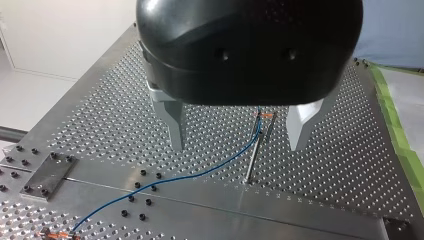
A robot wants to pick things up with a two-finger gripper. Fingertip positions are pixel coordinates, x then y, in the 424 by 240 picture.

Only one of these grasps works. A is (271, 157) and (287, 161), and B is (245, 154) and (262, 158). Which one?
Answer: B

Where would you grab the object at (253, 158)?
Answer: [[246, 152], [262, 158]]

